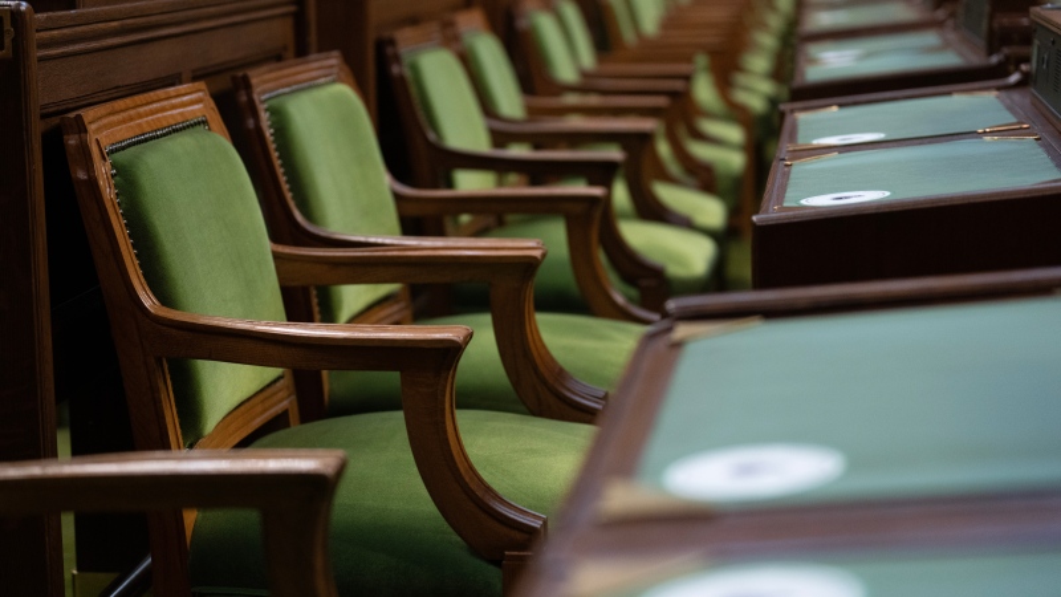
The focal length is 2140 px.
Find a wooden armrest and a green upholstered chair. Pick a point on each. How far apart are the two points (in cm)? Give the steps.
Wooden armrest: pixel (418, 397), depth ≈ 242.8 cm
Green upholstered chair: pixel (370, 204), depth ≈ 319.0 cm
Gap across the image ≈ 27.5 cm
Depth gap = 319.0 - 242.8 = 76.2 cm
Distance = √(gap across the image² + depth gap²) = √(27.5² + 76.2²) = 81.0 cm
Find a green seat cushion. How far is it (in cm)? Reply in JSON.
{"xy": [487, 369], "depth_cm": 296.3}
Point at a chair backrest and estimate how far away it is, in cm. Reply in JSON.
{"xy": [175, 254], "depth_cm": 254.6}
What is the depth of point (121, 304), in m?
2.46
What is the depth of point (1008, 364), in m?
1.98
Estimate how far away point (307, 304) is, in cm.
293.2
